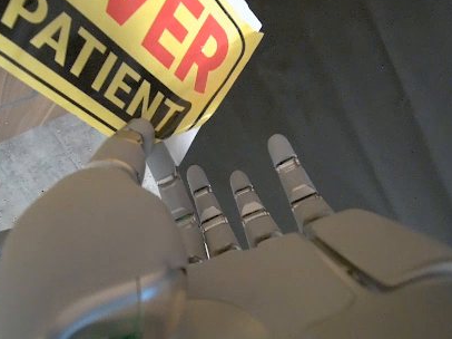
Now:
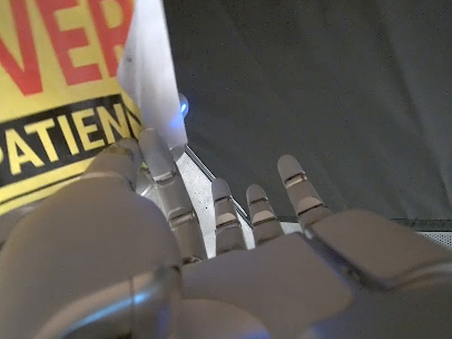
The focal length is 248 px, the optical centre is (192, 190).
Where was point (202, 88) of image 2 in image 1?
[200, 162]
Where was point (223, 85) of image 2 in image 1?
[218, 161]
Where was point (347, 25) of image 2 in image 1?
[317, 129]
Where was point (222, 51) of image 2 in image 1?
[219, 135]
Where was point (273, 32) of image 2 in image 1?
[261, 127]
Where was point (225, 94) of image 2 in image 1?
[220, 169]
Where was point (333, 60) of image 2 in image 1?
[308, 153]
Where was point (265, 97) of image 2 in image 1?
[254, 175]
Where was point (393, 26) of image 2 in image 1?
[351, 134]
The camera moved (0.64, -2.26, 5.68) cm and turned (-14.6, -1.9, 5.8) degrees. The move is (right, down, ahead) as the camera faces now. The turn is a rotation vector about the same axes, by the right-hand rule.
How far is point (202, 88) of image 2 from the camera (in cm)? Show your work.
Same point in image 1: (200, 162)
Lens distortion: small, but non-square pixels can throw off triangulation
Estimated depth ≈ 66.3 cm
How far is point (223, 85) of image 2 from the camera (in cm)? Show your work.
Same point in image 1: (218, 161)
Lens distortion: small, but non-square pixels can throw off triangulation
Estimated depth ≈ 61.7 cm
